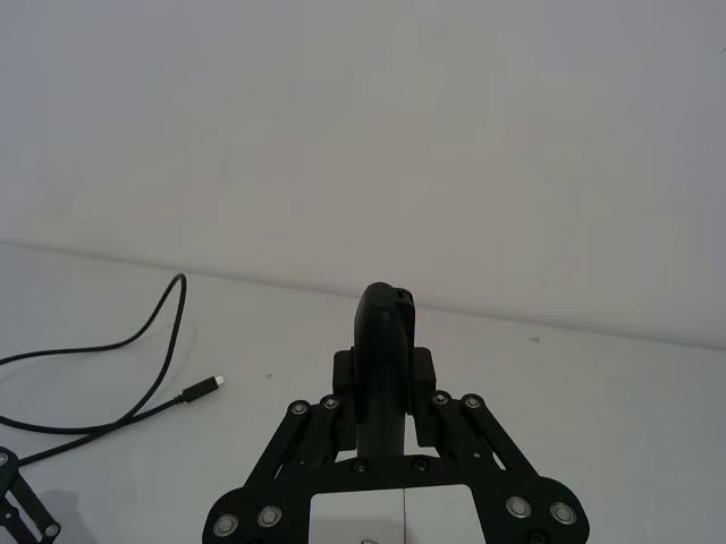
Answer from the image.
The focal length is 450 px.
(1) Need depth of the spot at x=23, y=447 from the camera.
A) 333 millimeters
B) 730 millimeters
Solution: A
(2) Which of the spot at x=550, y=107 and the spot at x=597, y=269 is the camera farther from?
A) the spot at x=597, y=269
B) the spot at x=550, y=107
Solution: A
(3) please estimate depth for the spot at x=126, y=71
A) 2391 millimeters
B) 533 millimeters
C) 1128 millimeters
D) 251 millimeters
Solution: B
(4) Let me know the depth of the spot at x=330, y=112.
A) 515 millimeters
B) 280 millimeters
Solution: A
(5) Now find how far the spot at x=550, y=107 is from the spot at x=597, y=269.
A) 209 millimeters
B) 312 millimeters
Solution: A
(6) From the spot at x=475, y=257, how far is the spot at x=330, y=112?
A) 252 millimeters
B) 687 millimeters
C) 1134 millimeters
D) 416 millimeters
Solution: A
